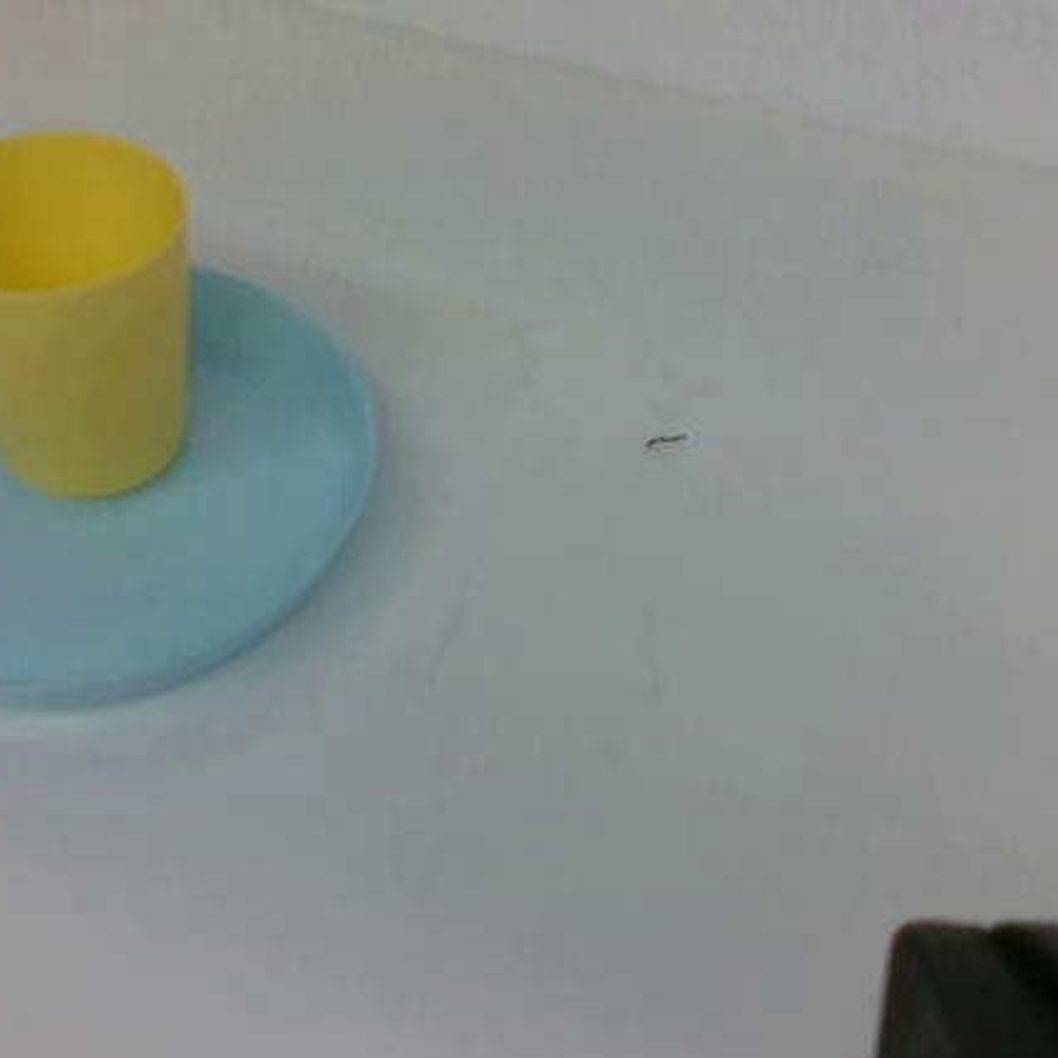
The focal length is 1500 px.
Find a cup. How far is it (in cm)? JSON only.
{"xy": [58, 314], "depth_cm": 38.8}
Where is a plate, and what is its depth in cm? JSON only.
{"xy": [244, 535], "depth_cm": 44.7}
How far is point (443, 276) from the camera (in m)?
0.53
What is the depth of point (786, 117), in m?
0.58
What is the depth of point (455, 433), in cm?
47.6
